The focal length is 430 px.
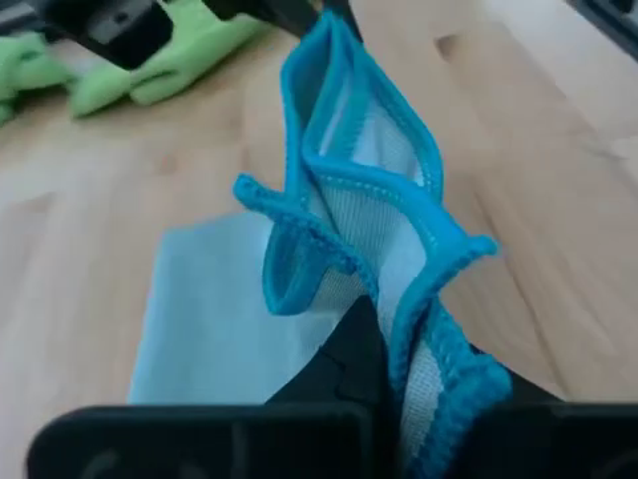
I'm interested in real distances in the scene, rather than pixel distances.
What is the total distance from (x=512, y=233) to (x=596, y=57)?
138mm

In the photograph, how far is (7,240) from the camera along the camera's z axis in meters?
0.297

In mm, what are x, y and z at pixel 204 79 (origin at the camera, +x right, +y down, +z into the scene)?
(-93, -130, 355)

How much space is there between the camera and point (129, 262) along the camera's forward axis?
24.7 cm

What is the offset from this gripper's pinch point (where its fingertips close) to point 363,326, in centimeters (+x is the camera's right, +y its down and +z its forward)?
(-0.8, -0.3, -2.3)

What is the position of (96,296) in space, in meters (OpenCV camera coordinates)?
(-0.120, 0.031, 0.239)

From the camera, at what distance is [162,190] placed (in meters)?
0.280

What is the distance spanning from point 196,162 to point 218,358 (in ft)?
0.482

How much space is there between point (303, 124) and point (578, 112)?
0.170m

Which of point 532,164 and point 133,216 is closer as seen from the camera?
point 532,164

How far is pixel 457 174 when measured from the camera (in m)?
0.216

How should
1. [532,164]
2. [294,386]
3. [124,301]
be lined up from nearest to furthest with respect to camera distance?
[294,386] < [532,164] < [124,301]

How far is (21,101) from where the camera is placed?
1.415ft

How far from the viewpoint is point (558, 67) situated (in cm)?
24.3

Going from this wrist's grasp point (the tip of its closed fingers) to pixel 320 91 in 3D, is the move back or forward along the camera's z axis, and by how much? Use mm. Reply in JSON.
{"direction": "forward", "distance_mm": 24}

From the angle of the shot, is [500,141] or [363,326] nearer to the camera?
[363,326]

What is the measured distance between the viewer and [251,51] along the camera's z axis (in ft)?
1.188

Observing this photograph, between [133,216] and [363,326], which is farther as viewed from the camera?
[133,216]

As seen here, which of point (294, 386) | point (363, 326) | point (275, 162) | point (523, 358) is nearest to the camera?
point (294, 386)

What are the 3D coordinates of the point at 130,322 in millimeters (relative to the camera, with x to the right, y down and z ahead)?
(-94, 42, 220)

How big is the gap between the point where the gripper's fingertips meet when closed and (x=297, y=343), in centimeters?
8.0

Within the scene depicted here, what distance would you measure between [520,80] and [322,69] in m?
0.164

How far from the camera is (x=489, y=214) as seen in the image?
0.640ft

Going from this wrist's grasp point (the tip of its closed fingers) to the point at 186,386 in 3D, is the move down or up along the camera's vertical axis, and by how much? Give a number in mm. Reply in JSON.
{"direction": "down", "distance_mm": 42}

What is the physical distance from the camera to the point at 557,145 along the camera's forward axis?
20.8 centimetres

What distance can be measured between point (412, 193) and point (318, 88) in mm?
59

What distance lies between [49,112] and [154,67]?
135 mm
